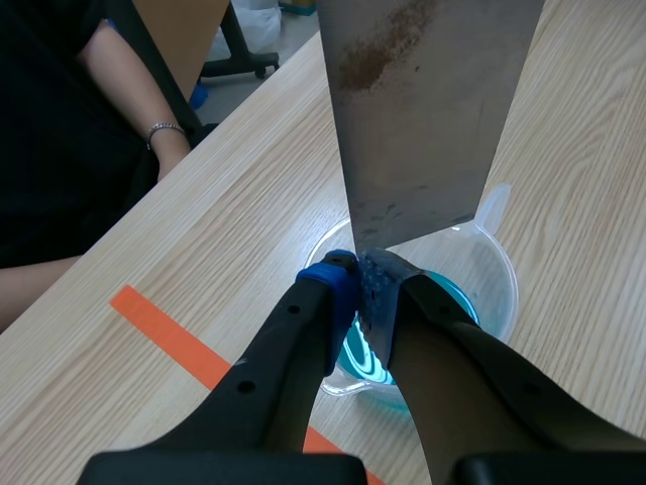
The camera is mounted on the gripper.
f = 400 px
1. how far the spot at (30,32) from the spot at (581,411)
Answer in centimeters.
63.8 centimeters
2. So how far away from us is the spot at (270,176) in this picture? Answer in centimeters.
35.4 centimeters
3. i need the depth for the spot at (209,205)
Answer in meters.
0.350 meters
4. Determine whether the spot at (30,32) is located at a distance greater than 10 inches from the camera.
yes
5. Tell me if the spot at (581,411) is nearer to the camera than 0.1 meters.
yes
